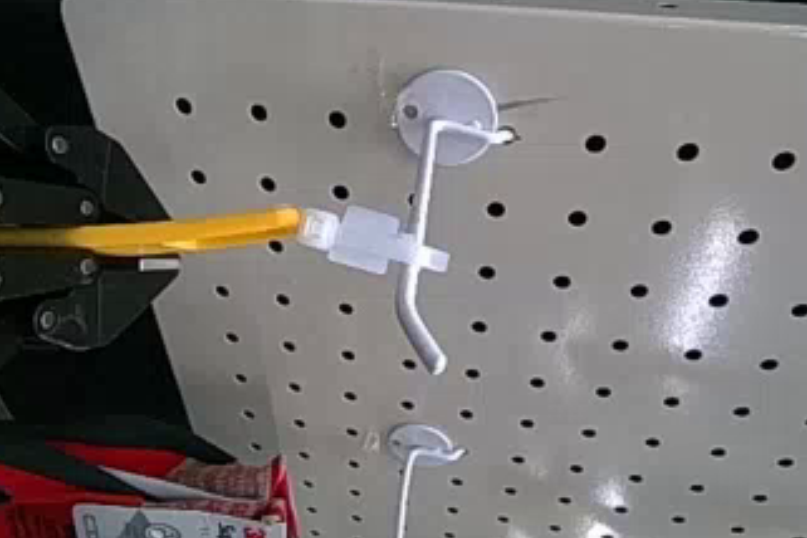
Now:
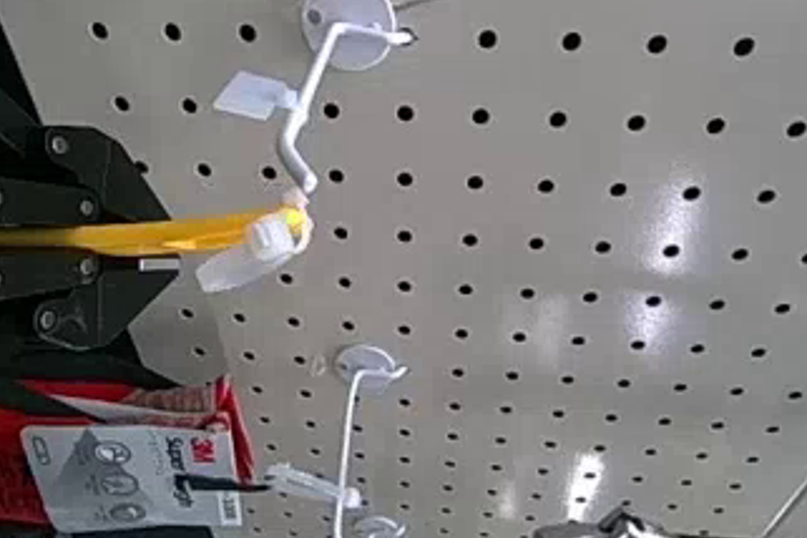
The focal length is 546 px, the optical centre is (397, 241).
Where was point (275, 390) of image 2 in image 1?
[322, 458]
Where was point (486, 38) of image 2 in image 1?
[594, 143]
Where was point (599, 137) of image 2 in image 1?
[705, 247]
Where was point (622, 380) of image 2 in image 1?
[695, 485]
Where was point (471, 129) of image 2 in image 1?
[565, 230]
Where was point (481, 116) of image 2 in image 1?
[577, 218]
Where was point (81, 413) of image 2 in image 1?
[133, 490]
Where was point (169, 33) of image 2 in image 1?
[255, 114]
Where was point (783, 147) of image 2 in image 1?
out of view
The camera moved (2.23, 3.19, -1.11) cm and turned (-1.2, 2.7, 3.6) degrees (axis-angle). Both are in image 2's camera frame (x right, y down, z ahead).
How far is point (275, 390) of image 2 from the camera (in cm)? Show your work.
In image 1: (322, 458)
Lens distortion: small
With the camera's turn undone = (322, 458) rotated by (1.2, -2.7, -3.6) degrees = (310, 451)
Disparity in y = 451 - 390 = 61 px
Pixels from centre = 451 - 241 = 210 px
Depth = (focal length × move down - pixels from centre × move ahead) / disparity = (546 × 3.19 - 210 × (-1.11)) / 61 = (1741.74 - (-233.1)) / 61 = 1974.84 / 61 = 32.4 cm
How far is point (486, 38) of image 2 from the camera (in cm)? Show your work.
In image 1: (594, 143)
Lens distortion: small
With the camera's turn undone = (594, 143) rotated by (1.2, -2.7, -3.6) degrees = (559, 122)
Disparity in y = 122 - 38 = 84 px
Pixels from centre = 122 - 241 = -119 px
Depth = (focal length × move down - pixels from centre × move ahead) / disparity = (546 × 3.19 - (-119) × (-1.11)) / 84 = (1741.74 - 132.09) / 84 = 1609.65 / 84 = 19.2 cm
